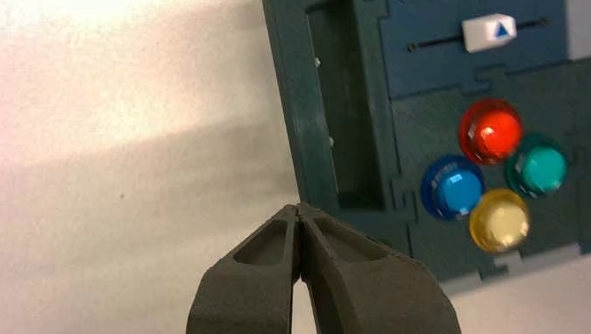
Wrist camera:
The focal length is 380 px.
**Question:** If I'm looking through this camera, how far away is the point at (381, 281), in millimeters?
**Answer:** 82 mm.

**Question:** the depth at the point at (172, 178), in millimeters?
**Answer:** 248 mm.

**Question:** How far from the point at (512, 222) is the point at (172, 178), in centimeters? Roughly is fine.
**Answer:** 20 cm.

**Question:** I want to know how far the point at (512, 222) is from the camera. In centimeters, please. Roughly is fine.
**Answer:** 20 cm.

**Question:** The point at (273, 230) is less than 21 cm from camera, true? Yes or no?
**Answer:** Yes.

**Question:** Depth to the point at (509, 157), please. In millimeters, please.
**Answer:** 200 mm.

